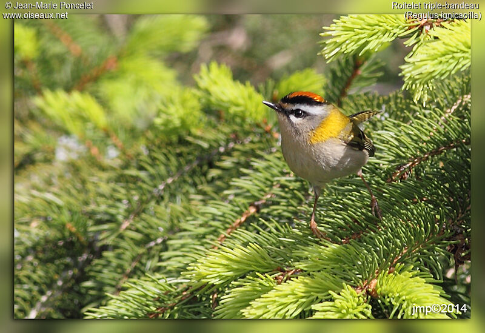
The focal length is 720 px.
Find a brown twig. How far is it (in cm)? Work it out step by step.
Pixel: (418, 160)
Opposite edges: (385, 181), (469, 139)
Size in the image = sqrt((469 - 385)^2 + (181 - 139)^2) = 94 px
Real size: about 3.6 cm
Depth = focal length * real size / size in the image = 720 * 3.6 / 94 = 27.6 cm
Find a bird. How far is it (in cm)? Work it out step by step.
Pixel: (323, 143)
Opposite edges: (290, 93), (379, 218)
Size in the image = sqrt((379 - 290)^2 + (218 - 93)^2) = 153 px
Real size: about 6.0 cm
Depth = focal length * real size / size in the image = 720 * 6.0 / 153 = 28.2 cm
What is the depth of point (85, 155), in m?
0.366
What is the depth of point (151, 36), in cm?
37.8
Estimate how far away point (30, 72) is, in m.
0.378
